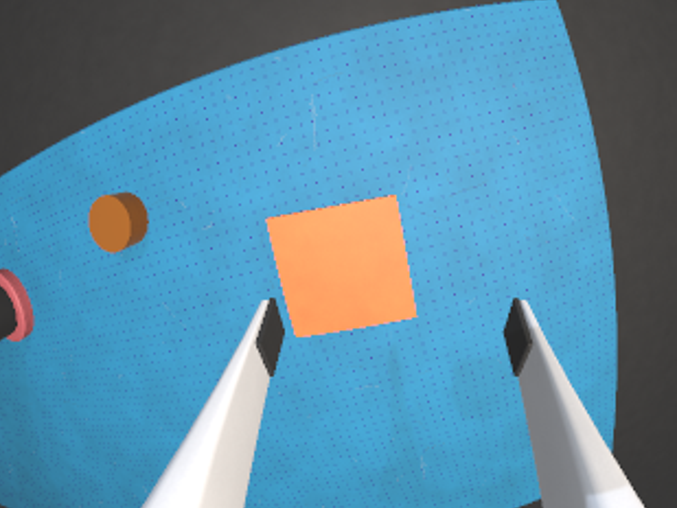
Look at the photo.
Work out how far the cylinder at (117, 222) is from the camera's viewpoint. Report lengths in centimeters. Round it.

29

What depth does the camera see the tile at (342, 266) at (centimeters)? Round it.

32

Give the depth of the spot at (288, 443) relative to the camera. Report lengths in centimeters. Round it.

38

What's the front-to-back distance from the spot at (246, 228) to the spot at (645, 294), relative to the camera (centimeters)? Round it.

70

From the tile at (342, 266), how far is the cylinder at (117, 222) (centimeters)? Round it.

20

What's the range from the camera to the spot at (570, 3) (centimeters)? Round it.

80

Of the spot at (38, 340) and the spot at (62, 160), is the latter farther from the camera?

No

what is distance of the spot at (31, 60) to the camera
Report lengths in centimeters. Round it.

92

